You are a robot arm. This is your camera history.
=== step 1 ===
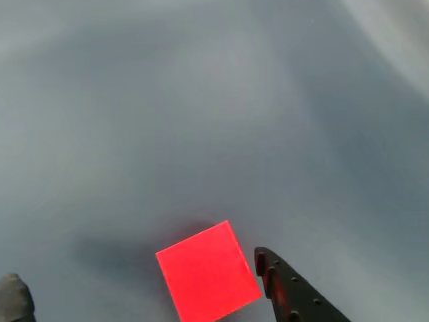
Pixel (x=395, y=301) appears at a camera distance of 149 millimeters.
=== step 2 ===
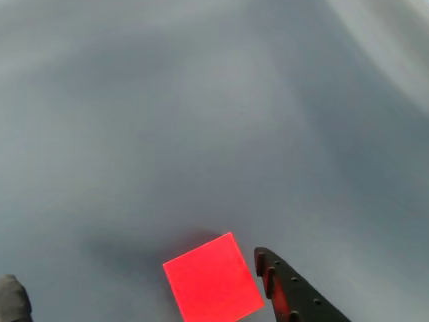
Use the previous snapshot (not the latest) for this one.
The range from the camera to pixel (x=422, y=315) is 147 millimeters.
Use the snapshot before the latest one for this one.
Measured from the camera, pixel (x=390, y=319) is 146 millimeters away.
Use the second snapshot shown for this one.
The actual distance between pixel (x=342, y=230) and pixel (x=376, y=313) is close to 52 millimeters.
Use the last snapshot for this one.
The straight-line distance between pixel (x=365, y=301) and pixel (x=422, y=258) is 48 millimeters.
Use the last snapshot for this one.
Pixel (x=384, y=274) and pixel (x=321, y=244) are 43 millimeters apart.
